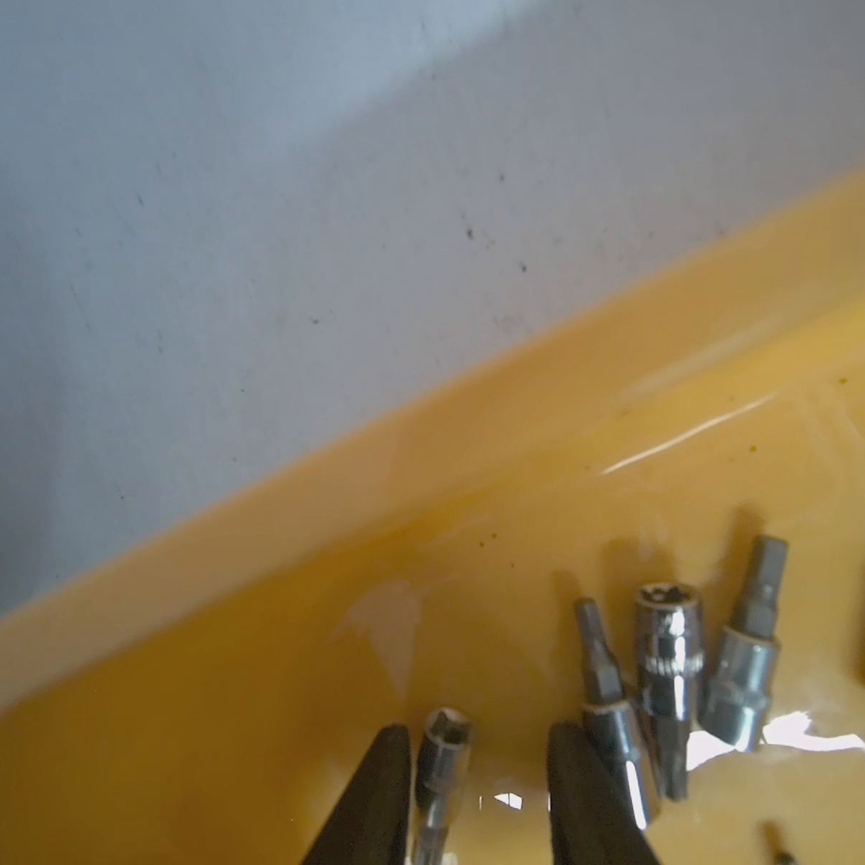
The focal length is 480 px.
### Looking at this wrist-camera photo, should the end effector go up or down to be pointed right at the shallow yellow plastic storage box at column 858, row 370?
Up.

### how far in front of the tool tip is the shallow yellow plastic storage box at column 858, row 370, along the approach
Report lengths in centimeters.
1.8 centimeters.

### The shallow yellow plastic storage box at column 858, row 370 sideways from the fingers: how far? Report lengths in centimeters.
Right: 7.3 centimeters.

